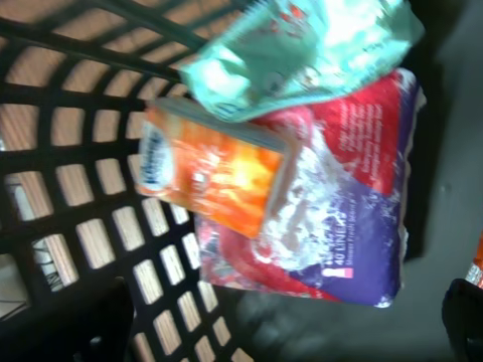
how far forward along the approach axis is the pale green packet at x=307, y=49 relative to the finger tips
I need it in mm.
About 101 millimetres.
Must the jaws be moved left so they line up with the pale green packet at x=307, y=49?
No.
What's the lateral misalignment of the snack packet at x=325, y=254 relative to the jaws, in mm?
Right: 22 millimetres.
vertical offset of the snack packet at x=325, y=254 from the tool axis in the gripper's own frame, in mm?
Down: 43 millimetres.
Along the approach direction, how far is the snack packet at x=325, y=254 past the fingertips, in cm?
About 7.3 centimetres.
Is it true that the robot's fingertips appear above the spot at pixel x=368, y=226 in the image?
No.
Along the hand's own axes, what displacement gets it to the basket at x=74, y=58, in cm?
Left: 9.2 centimetres, up: 5.8 centimetres, forward: 8.0 centimetres.
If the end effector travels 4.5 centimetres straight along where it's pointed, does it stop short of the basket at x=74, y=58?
Yes.
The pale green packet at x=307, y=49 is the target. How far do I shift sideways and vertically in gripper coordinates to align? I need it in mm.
Right: 11 millimetres, up: 60 millimetres.
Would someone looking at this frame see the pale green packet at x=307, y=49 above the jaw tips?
Yes.
